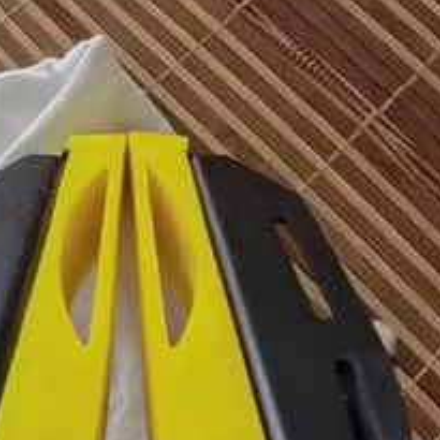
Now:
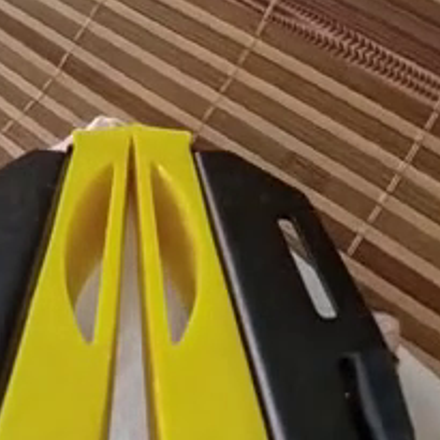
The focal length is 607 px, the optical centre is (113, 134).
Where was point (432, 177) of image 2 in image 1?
[345, 180]
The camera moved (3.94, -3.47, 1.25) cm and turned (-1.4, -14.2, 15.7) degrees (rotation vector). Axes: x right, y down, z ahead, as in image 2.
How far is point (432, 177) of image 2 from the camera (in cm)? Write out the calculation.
Match in image 1: (345, 180)
Lens distortion: too large to triangulate
Depth ≈ 18.9 cm
